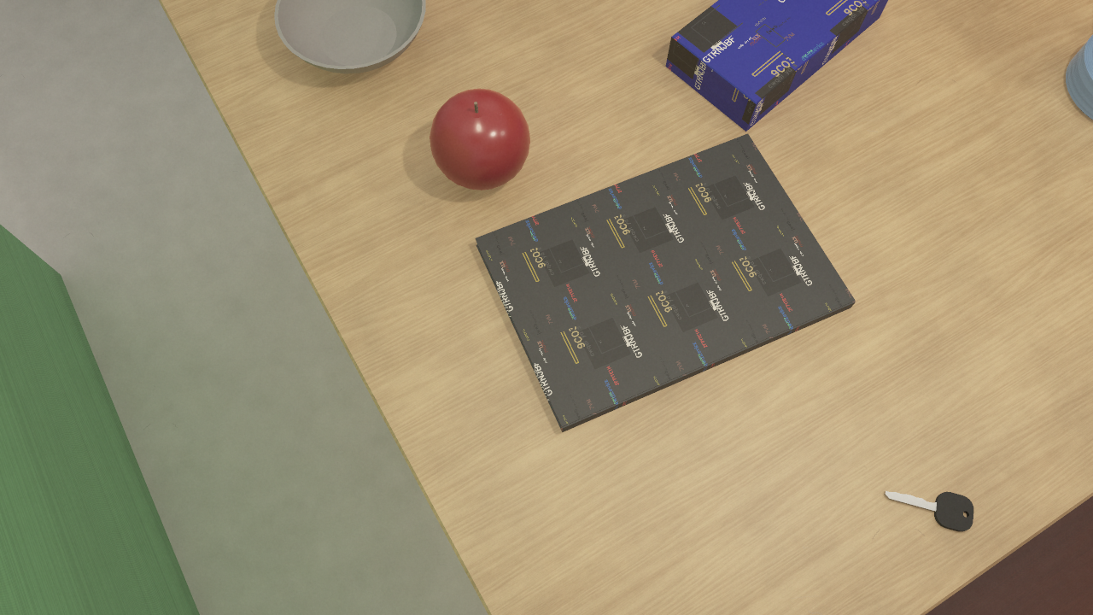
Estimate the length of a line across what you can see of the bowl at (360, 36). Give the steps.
True span: about 11.0 cm
Edge pixels: (279, 36), (416, 36)
Apparent span = 416 - 279 = 137 px
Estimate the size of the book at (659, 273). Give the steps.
True span: about 23.5 cm
Edge pixels: (517, 335), (799, 214)
Apparent span = sqrt((799 - 517)^2 + (335 - 214)^2) = 307 px
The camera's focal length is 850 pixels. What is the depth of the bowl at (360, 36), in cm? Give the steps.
Distance from the camera = focal length * true span / apparent span = 850 * 11.0 / 137 = 68.2 cm
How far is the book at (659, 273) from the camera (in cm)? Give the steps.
Distance from the camera = focal length * true span / apparent span = 850 * 23.5 / 307 = 65.1 cm
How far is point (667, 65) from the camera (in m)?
0.716
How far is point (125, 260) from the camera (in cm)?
134.7
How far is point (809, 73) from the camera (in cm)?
70.7
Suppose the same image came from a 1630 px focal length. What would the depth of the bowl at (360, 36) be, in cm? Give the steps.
Distance from the camera = focal length * true span / apparent span = 1630 * 11.0 / 137 = 130.9 cm
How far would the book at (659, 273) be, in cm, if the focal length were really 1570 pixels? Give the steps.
Distance from the camera = focal length * true span / apparent span = 1570 * 23.5 / 307 = 120.2 cm
